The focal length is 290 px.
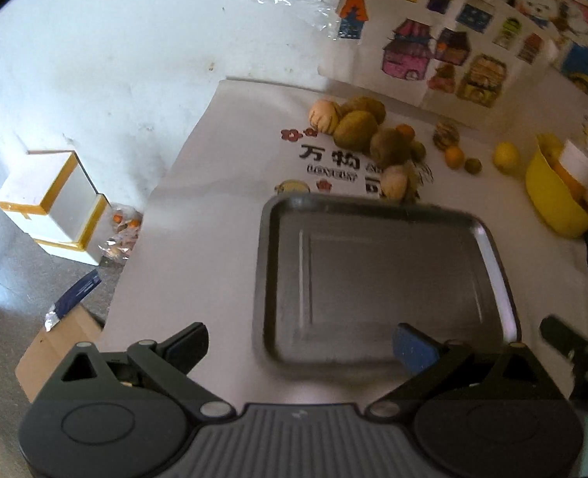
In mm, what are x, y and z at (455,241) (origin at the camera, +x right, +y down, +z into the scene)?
(211, 1, 335)

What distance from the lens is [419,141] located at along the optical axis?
438mm

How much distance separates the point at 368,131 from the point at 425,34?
203 millimetres

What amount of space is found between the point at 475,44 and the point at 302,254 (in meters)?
0.432

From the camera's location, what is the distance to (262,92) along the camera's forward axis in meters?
0.458

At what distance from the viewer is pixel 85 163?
0.759 m

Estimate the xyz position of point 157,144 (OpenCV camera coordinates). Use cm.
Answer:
(-35.2, -24.8, 65.7)

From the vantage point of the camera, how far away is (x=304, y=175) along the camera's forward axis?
1.205ft

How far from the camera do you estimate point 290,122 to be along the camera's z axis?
0.424 m

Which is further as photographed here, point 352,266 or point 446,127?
point 446,127

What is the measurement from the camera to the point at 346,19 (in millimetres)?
350

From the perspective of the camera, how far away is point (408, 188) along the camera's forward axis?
0.333 m

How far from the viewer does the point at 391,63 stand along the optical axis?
0.394 metres

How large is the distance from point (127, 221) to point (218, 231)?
2.749 ft

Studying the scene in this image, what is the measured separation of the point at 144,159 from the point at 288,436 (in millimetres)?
829

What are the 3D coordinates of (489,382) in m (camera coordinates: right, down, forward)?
(0.054, 0.039, 0.059)

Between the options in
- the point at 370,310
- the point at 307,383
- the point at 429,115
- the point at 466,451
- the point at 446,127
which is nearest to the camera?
the point at 466,451

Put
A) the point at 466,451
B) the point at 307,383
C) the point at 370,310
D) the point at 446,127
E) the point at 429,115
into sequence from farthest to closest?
the point at 429,115, the point at 446,127, the point at 370,310, the point at 307,383, the point at 466,451

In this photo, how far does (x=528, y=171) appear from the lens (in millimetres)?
392

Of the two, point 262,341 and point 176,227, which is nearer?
point 262,341

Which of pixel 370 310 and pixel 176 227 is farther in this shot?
pixel 176 227

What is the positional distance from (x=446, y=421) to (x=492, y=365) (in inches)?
1.63

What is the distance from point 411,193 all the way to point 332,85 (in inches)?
10.31
